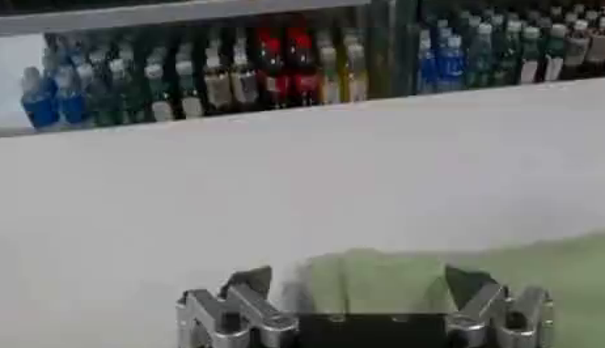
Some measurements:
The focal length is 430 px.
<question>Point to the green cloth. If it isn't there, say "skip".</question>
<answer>x=596, y=301</answer>
